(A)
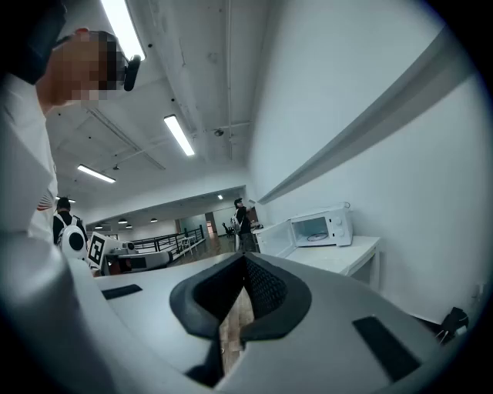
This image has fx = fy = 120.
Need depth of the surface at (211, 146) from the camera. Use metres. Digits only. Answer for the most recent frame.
3.24
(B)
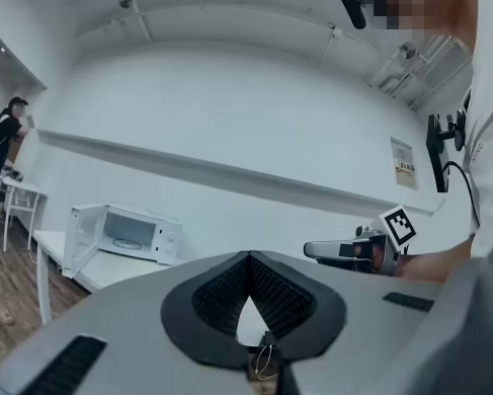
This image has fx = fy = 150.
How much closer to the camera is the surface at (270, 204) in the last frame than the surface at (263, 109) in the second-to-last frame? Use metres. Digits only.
0.38
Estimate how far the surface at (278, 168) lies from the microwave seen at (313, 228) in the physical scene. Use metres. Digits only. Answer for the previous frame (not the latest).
1.02
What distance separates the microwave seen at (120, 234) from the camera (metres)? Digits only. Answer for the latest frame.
0.87
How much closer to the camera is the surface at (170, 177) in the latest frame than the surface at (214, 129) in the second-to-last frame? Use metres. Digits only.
1.22
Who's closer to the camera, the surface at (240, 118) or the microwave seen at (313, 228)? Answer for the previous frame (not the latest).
microwave seen at (313, 228)
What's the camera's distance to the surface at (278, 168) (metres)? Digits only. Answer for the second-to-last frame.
1.69
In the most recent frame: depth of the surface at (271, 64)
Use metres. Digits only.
1.28
